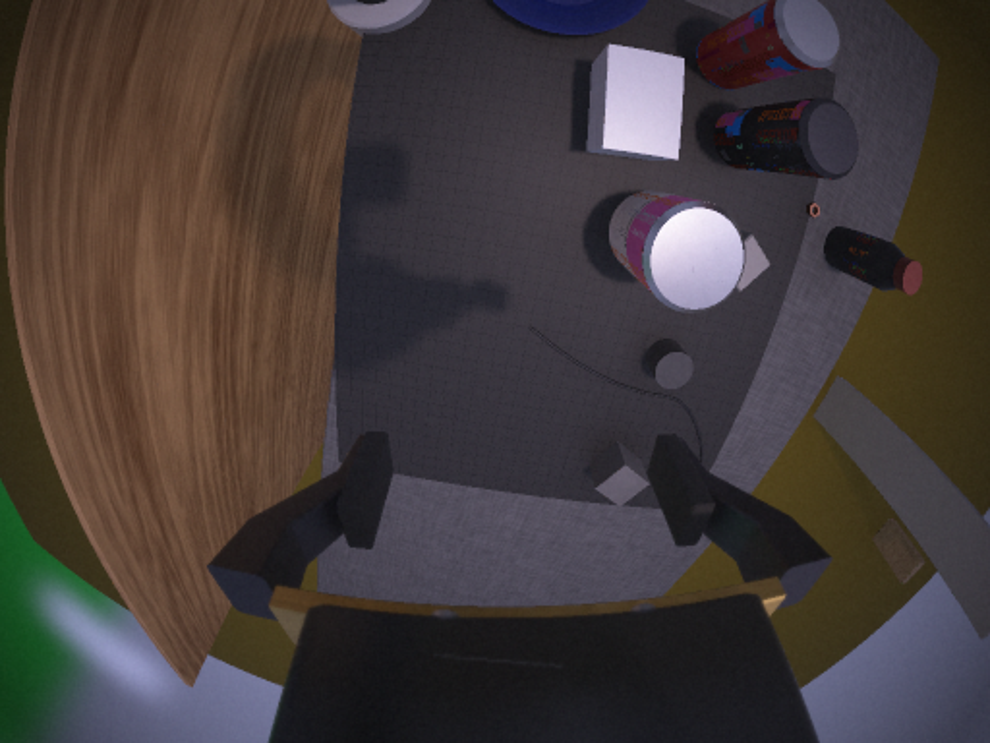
* **point x=521, y=16 camera distance:** 9.8 inches
* **the can at pixel x=789, y=138 camera distance:** 7.5 inches
* **the can at pixel x=679, y=248 camera distance:** 9.4 inches
* **the cylinder at pixel x=669, y=364 camera distance:** 14.2 inches
* **the can at pixel x=770, y=43 camera distance:** 6.6 inches
* **the bottle camera distance:** 10.2 inches
* **the block at pixel x=635, y=103 depth along approach from fingertips:** 7.7 inches
* **delta to the cube at pixel x=619, y=475 (gripper frame):** Right: 4.6 inches; down: 7.9 inches; forward: 8.5 inches
